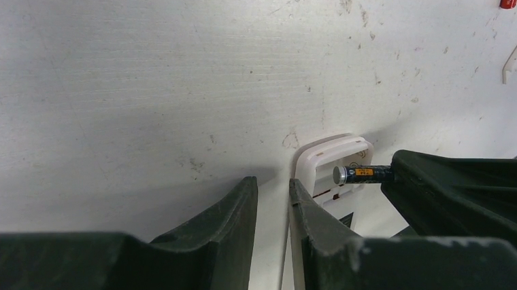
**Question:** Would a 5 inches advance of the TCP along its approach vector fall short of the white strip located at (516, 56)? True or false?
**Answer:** true

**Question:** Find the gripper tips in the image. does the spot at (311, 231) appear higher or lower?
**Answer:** lower

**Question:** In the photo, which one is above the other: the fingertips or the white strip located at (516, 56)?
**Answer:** the white strip located at (516, 56)

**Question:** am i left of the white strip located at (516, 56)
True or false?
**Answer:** true

